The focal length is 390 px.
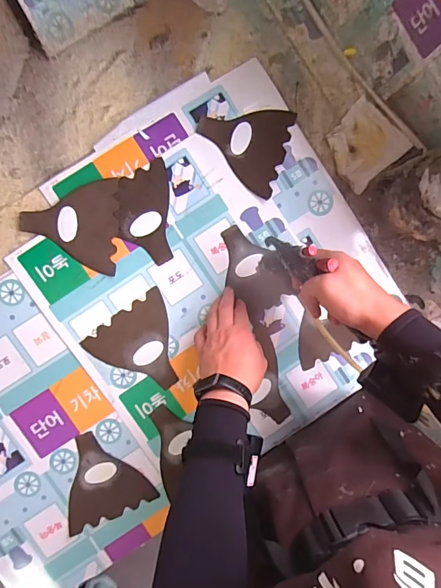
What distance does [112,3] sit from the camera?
56.2cm

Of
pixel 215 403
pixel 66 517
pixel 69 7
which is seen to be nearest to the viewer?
pixel 215 403

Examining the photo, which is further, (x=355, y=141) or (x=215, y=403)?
(x=355, y=141)

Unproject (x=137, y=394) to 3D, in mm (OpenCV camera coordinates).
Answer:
(-128, 154, 605)

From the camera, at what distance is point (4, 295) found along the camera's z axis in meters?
0.58

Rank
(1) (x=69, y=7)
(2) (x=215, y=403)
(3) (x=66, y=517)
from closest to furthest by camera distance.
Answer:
(2) (x=215, y=403) < (1) (x=69, y=7) < (3) (x=66, y=517)

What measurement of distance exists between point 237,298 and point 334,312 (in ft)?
0.70

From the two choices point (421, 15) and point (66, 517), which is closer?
point (421, 15)

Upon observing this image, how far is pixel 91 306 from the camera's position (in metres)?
0.59

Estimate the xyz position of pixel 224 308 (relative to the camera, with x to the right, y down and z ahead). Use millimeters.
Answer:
(5, 21, 551)

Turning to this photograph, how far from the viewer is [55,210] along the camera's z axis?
56.9cm

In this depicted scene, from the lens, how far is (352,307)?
1.329 ft

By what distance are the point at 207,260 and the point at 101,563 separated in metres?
0.50

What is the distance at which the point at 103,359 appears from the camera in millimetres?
594

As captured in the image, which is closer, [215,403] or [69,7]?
[215,403]

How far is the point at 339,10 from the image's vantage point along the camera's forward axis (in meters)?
0.57

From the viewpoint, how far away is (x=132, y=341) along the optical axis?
1.953 feet

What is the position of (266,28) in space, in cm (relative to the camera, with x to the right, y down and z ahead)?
(6.9, -40.0, 59.3)

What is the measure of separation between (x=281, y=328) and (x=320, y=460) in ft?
0.69

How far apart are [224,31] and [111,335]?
486mm

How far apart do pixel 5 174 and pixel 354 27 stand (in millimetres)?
551

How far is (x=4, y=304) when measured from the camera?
1.897 feet

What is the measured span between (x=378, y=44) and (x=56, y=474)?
796 mm
